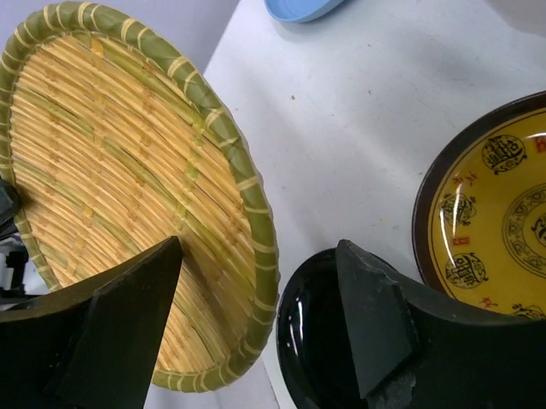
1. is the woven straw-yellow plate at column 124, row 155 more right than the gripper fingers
no
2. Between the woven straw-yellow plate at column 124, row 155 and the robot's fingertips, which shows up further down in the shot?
the robot's fingertips
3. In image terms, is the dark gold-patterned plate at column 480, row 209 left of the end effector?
no
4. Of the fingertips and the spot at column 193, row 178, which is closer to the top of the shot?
the spot at column 193, row 178
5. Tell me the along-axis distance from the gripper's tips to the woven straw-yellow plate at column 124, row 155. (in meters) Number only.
0.029
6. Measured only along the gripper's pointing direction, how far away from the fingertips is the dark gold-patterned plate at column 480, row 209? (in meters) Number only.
0.053
